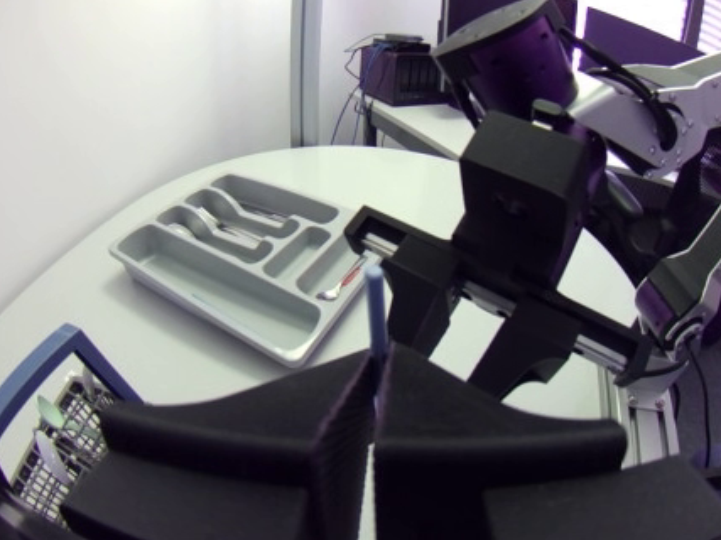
the spot at pixel (669, 405) depth value: 306 millimetres
distance between the spot at pixel (510, 275) and the grey drawer organizer located at (210, 309): 357 millimetres
deeper object, the spot at pixel (216, 63) vs the grey drawer organizer located at (210, 309): the spot at pixel (216, 63)
